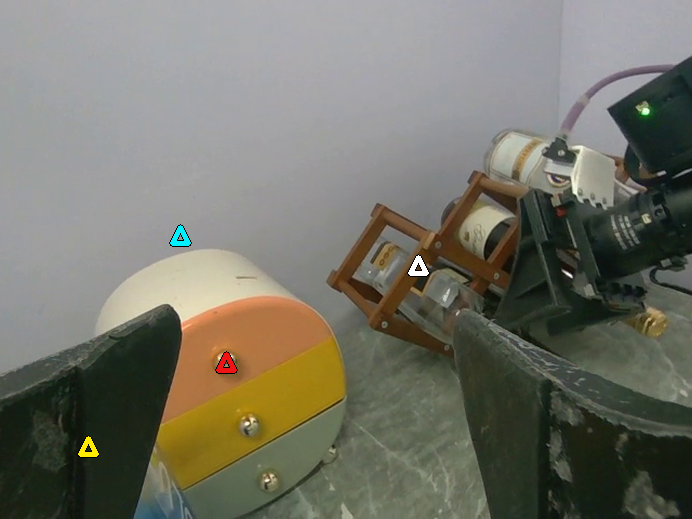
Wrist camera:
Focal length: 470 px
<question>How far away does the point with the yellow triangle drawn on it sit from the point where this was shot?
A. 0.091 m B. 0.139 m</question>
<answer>A. 0.091 m</answer>
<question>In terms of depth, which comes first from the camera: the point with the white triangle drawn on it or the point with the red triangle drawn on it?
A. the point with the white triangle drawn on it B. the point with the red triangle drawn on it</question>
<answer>B. the point with the red triangle drawn on it</answer>
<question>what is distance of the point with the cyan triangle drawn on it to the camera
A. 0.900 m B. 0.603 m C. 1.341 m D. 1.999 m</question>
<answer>B. 0.603 m</answer>
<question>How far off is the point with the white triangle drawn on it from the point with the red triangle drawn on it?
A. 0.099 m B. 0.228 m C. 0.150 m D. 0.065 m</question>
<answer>B. 0.228 m</answer>
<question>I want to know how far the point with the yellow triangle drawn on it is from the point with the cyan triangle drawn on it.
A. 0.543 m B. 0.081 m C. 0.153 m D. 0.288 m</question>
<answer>A. 0.543 m</answer>
